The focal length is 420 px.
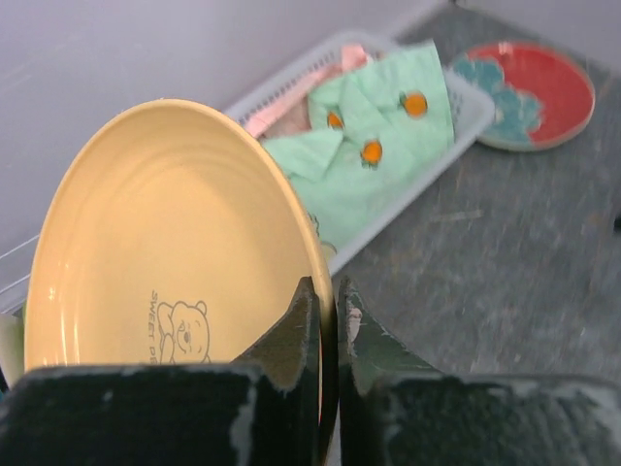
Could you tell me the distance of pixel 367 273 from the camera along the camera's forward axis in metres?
0.520

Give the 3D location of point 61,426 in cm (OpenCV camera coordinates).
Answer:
(-1.8, 1.4, 3.2)

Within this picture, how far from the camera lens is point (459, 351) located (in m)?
0.454

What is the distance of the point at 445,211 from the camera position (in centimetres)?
54.5

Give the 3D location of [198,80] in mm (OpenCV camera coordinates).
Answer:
(-151, -207, 577)

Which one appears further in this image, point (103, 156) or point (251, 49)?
point (251, 49)

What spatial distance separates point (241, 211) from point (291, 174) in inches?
15.42

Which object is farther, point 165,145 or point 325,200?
point 325,200

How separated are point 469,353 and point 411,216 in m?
0.189

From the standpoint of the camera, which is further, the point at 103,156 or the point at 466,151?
the point at 466,151

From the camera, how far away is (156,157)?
198 millimetres

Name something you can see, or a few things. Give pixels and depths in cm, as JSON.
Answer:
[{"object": "pale orange round plate", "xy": [161, 223], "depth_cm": 20.3}, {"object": "bear", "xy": [187, 331], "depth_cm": 19.4}]

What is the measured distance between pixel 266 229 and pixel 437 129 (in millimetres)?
439

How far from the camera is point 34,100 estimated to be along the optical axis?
18.40 inches

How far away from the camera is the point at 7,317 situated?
42.9cm

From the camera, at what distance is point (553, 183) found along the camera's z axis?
0.539 meters

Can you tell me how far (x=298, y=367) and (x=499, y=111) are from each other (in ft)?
2.057

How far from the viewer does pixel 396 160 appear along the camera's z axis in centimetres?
54.6
